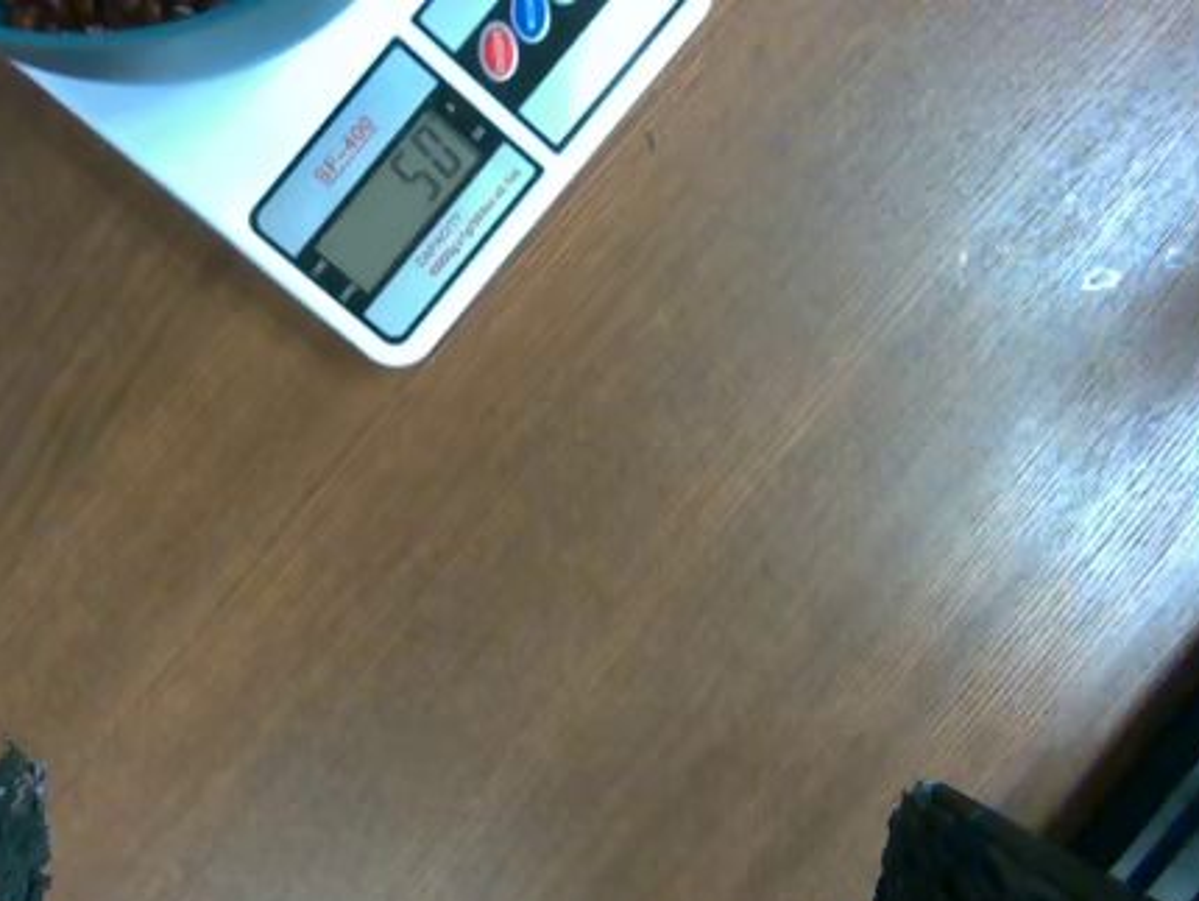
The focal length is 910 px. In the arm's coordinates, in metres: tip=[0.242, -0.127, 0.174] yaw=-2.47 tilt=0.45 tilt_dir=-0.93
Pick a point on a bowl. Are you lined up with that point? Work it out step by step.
Bowl: at (179, 51)
Where the gripper would land: (468, 608)
Offset right in the picture ≈ -0.065 m
Offset up in the picture ≈ 0.132 m
Picture right, in the arm's axes = (cos(yaw), sin(yaw)) = (cos(-2.47), sin(-2.47)) = (-0.783, -0.622)
Picture up, in the arm's axes = (-sin(yaw), cos(yaw)) = (0.622, -0.783)
Move = offset right · picture right + offset up · picture up = -0.065 · (-0.783, -0.622) + 0.132 · (0.622, -0.783) = (0.133, -0.063) m
Target = tip + move = (0.242, -0.127) + (0.133, -0.063) = (0.375, -0.190) m
Distance to move = √(0.133² + (-0.063)²) = 0.147 m
Lined up (within 0.02 m)? 0.147 ≥ 0.02, so no
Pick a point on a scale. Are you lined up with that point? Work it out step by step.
Scale: at (372, 154)
Where the gripper would land: (468, 608)
Offset right in the picture ≈ -0.029 m
Offset up in the picture ≈ 0.131 m
Picture right, in the arm's axes = (cos(yaw), sin(yaw)) = (cos(-2.47), sin(-2.47)) = (-0.783, -0.622)
Picture up, in the arm's axes = (-sin(yaw), cos(yaw)) = (0.622, -0.783)
Move = offset right · picture right + offset up · picture up = -0.029 · (-0.783, -0.622) + 0.131 · (0.622, -0.783) = (0.104, -0.085) m
Target = tip + move = (0.242, -0.127) + (0.104, -0.085) = (0.346, -0.212) m
Distance to move = √(0.104² + (-0.085)²) = 0.134 m
Lined up (within 0.02 m)? 0.134 ≥ 0.02, so no
